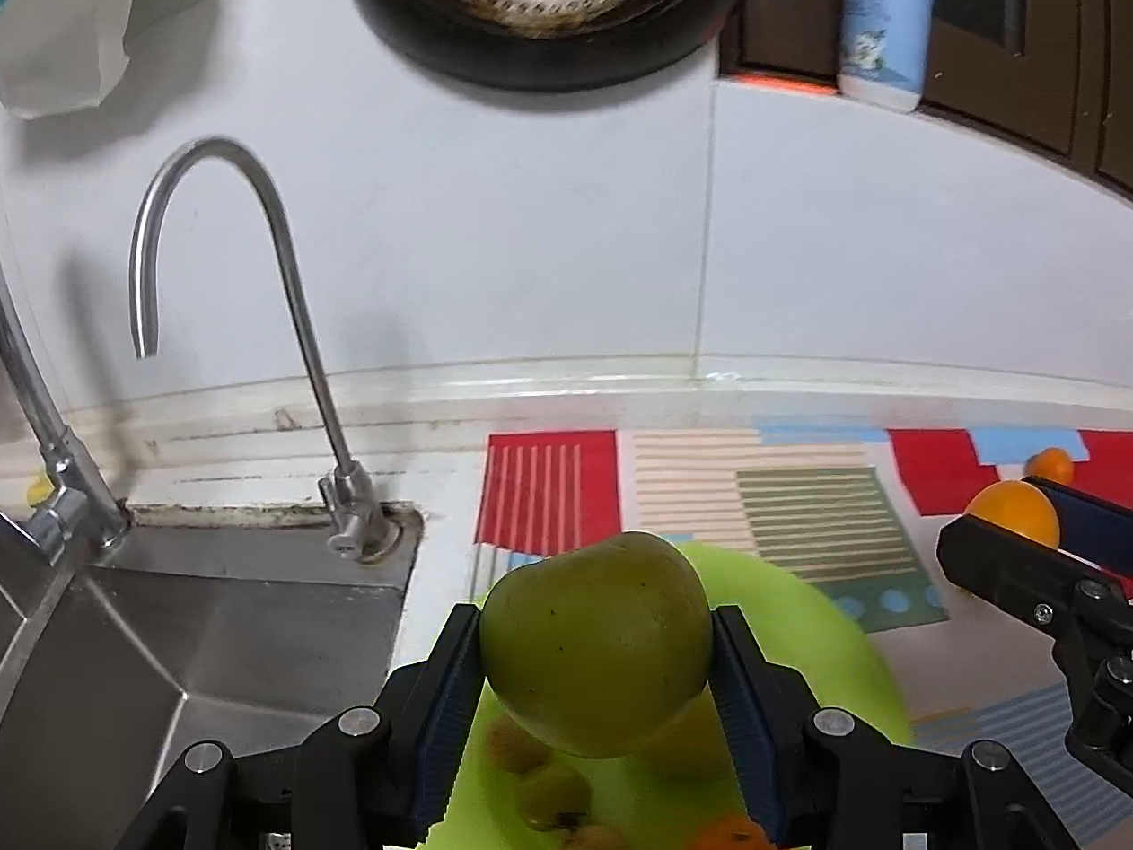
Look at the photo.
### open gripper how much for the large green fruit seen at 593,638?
about 0.046 m

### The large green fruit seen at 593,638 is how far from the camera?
about 0.097 m

